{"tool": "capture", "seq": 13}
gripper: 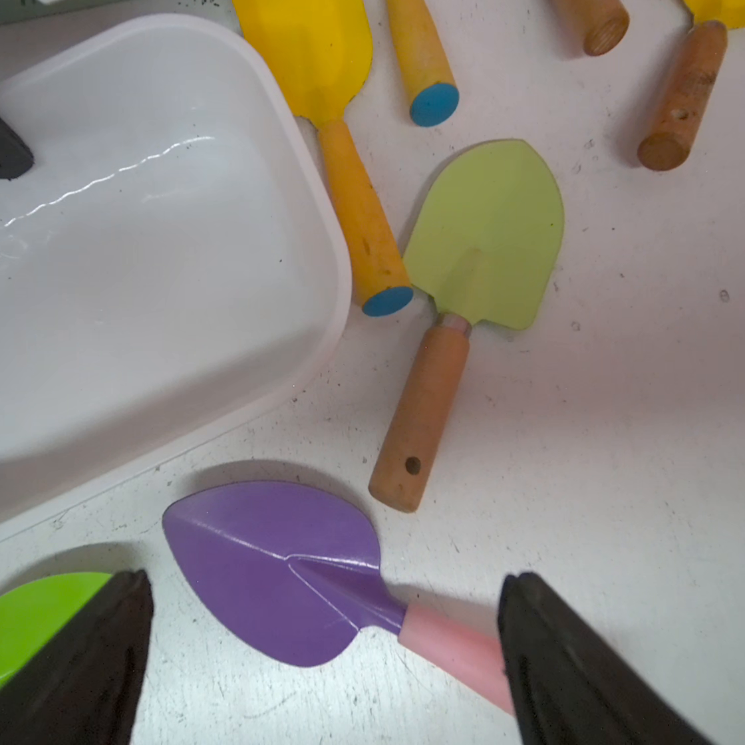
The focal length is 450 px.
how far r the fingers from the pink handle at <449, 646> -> About 134 mm.
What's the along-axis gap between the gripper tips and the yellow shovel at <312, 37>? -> About 241 mm.
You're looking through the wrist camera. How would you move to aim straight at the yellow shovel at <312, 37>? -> 15 mm to the left, 121 mm up.
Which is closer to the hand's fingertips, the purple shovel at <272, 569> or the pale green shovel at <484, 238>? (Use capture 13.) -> The purple shovel.
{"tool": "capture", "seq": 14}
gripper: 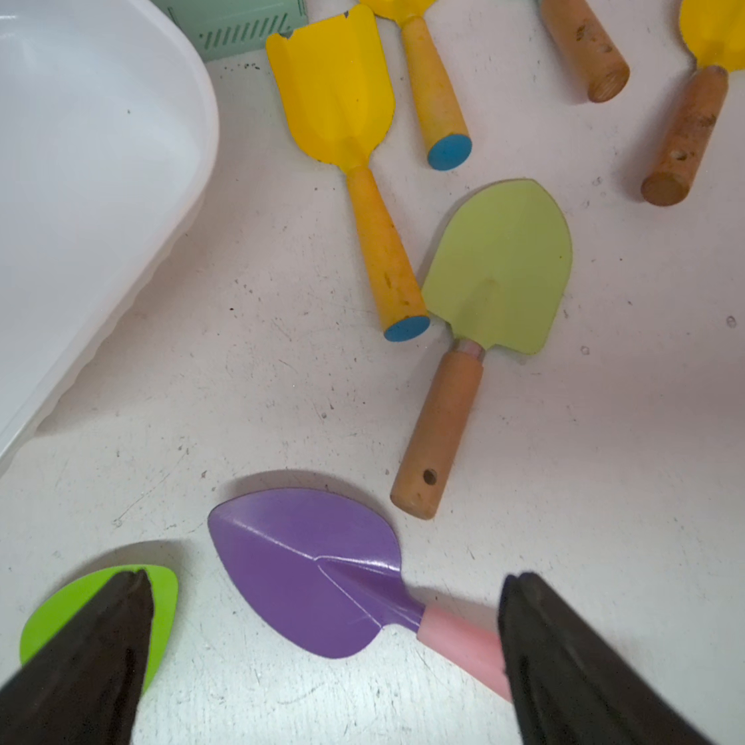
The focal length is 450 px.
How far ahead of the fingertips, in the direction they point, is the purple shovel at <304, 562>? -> About 98 mm.
